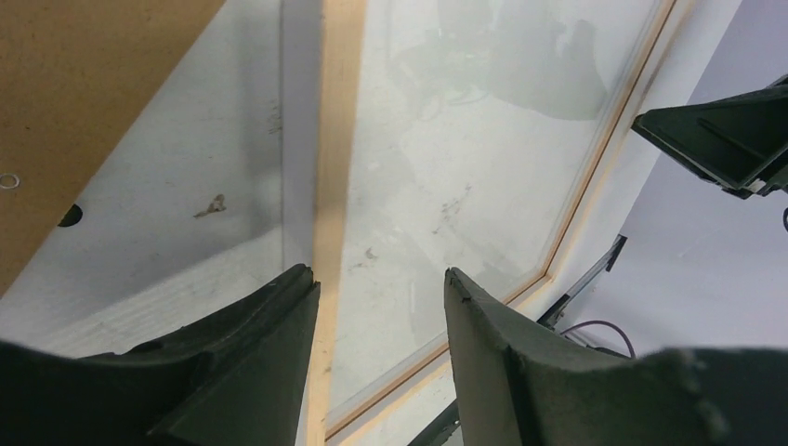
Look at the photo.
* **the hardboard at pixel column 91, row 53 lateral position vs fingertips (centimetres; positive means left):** +6.2
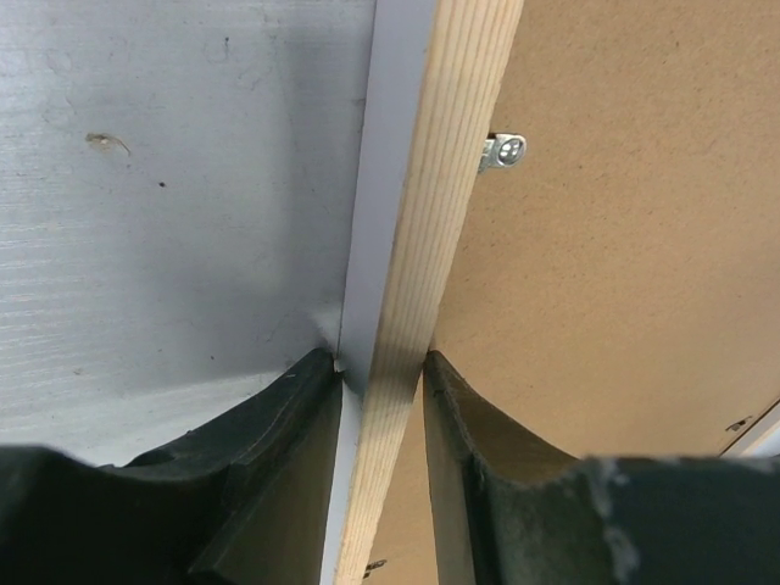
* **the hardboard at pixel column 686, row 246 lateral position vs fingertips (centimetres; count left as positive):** -9.8
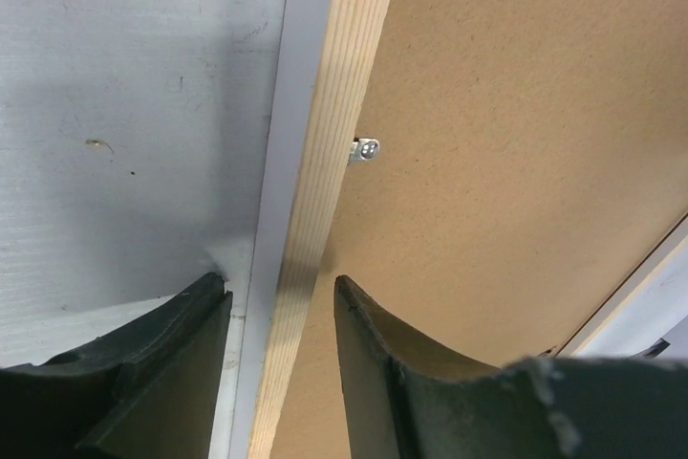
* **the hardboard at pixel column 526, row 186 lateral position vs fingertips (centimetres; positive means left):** -10.7
